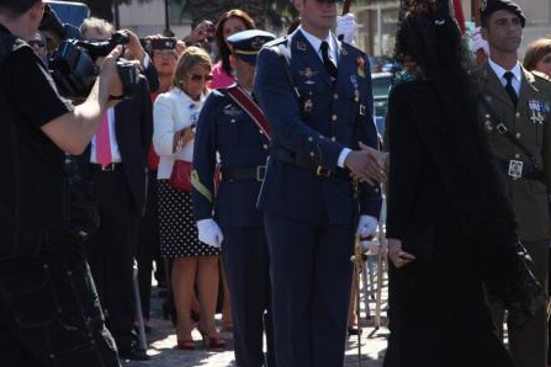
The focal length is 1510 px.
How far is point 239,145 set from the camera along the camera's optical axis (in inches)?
347

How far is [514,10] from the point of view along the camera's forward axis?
8023 millimetres

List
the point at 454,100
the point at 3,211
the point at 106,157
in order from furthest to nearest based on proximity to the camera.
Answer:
the point at 106,157, the point at 454,100, the point at 3,211

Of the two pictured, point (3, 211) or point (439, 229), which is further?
point (439, 229)

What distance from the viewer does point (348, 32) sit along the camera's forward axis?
857 centimetres

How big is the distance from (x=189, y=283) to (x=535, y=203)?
3478mm

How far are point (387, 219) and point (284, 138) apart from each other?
868 mm

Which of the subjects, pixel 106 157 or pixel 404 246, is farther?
pixel 106 157

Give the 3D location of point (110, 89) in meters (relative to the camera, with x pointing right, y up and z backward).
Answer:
(-0.63, 0.36, -5.81)

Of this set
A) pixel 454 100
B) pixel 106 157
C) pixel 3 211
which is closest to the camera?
pixel 3 211

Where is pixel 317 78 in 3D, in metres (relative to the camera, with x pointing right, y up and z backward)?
(0.21, 0.54, -7.74)

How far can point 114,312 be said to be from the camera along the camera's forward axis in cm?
1025

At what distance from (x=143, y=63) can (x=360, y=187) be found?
203cm

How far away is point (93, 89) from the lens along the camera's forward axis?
19.3 feet

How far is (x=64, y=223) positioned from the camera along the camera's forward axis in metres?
5.63

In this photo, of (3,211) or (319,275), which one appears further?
(319,275)

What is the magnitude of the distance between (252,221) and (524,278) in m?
2.04

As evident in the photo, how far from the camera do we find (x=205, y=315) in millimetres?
10672

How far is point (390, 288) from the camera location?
7.15 meters

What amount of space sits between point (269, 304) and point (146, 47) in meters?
3.43

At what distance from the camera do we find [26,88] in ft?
18.2

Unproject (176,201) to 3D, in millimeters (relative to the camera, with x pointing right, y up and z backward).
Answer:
(-709, -128, -10938)

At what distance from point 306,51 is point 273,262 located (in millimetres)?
1104
